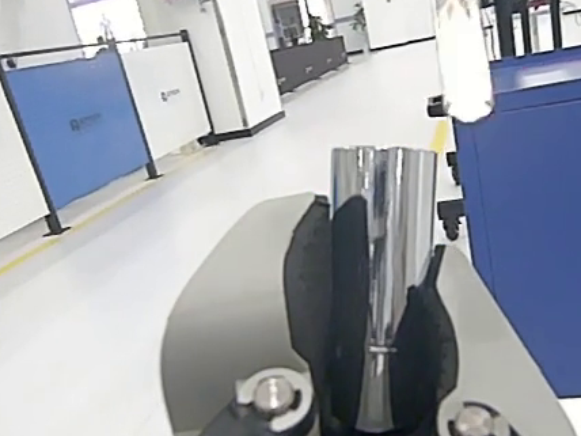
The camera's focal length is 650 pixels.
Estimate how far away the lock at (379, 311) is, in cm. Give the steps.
Actual span ≈ 4.9 cm
Edges: (375, 431), (385, 147)
Span in pixels = √((385 - 375)² + (431 - 147)²) = 284 px
Depth = focal length × actual span / span in pixels = 650 × 4.9 / 284 = 11.2 cm
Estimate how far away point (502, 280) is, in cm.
109.5
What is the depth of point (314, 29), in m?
7.03
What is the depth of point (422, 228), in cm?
11.6
